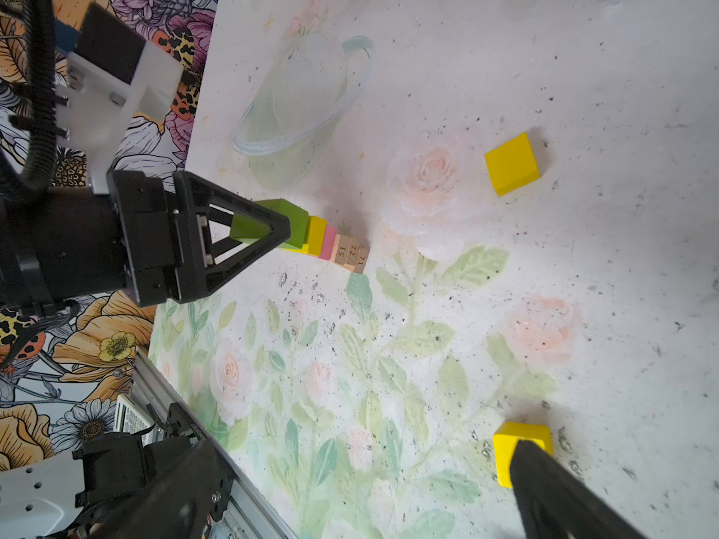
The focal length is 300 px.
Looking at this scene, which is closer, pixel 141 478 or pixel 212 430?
pixel 141 478

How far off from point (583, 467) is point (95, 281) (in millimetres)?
304

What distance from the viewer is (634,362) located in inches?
6.95

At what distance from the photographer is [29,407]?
0.538m

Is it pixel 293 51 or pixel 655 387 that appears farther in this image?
pixel 293 51

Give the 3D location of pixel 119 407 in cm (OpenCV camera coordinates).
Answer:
(-49.2, 26.6, 61.9)

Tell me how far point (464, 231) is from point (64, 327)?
0.714m

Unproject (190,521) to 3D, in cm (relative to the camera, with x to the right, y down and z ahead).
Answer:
(-4.5, 6.3, 7.8)

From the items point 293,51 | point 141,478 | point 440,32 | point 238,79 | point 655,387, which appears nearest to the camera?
point 655,387

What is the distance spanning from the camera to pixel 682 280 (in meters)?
0.169

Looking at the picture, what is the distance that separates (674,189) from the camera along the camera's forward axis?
177 millimetres

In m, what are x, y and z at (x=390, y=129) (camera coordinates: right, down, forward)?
(0.031, -0.130, 0.311)

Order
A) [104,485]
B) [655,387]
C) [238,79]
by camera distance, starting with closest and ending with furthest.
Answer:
[655,387]
[104,485]
[238,79]

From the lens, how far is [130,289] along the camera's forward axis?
17.4cm

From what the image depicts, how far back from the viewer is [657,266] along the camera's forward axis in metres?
0.177

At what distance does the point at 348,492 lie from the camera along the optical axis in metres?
0.286

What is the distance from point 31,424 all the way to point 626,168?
89.5cm

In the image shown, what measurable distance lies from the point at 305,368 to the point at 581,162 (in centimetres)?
30.7

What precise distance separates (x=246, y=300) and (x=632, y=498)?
1.382ft

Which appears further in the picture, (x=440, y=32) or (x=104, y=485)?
(x=104, y=485)

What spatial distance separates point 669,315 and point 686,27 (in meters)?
0.161

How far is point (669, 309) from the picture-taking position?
0.560 ft

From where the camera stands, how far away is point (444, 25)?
28.8 centimetres
